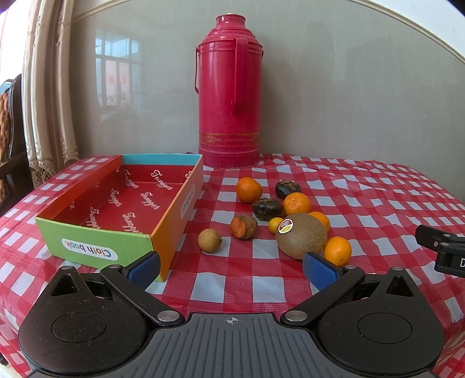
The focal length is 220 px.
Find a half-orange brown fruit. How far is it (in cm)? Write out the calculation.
Pixel: (243, 227)
Opposite edges: (230, 227), (257, 227)
Size in the image = 257 - 230 = 27 px
Physical size ≈ 3.3 cm
Distance = focal length * physical size / size in the image = 220 * 3.3 / 27 = 26.9 cm
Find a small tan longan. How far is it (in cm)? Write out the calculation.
Pixel: (210, 240)
Opposite edges: (201, 232), (218, 249)
Size in the image = sqrt((218 - 201)^2 + (249 - 232)^2) = 24 px
Physical size ≈ 2.7 cm
Distance = focal length * physical size / size in the image = 220 * 2.7 / 24 = 24.8 cm
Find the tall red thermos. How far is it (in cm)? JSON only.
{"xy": [230, 96], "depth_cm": 41.0}
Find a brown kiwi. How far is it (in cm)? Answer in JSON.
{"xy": [301, 239], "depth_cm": 21.4}
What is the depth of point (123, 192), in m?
0.365
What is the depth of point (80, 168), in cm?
49.4
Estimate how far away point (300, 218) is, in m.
0.230
